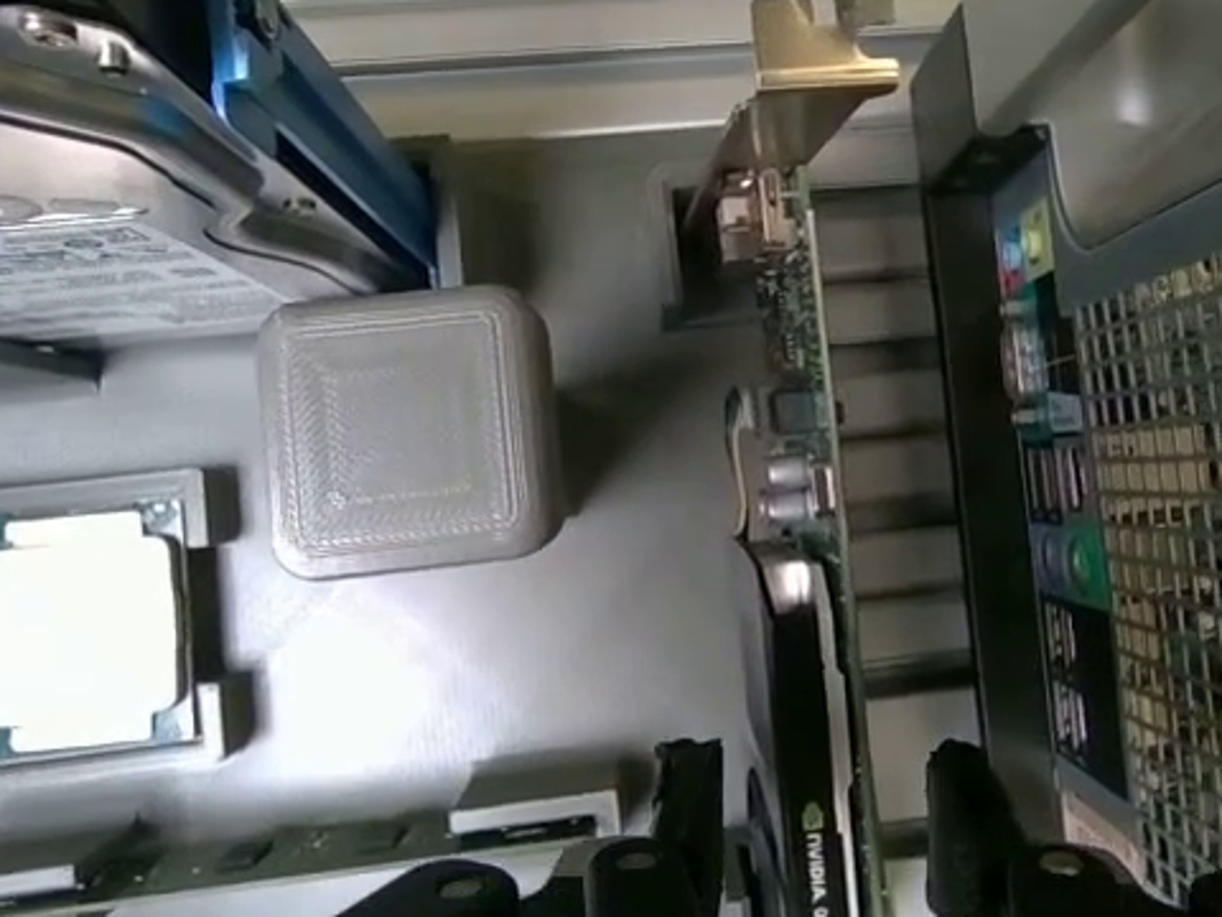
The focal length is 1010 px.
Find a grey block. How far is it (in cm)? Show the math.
Location: (411, 431)
Edge pixels: (266, 446), (555, 417)
Span in pixels = √((555 - 266)² + (446 - 417)²) = 290 px
Real span ≈ 2.9 cm
Depth = focal length · real span / span in pixels = 1010 · 2.9 / 290 = 10.1 cm
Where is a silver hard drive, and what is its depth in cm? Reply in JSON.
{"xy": [57, 197], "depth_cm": 12.8}
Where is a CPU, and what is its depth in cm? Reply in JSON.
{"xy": [72, 627], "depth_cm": 21.5}
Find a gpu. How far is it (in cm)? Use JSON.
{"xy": [800, 541], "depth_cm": 17.6}
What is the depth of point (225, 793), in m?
0.23
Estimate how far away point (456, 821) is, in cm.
21.0
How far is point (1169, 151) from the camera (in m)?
0.17
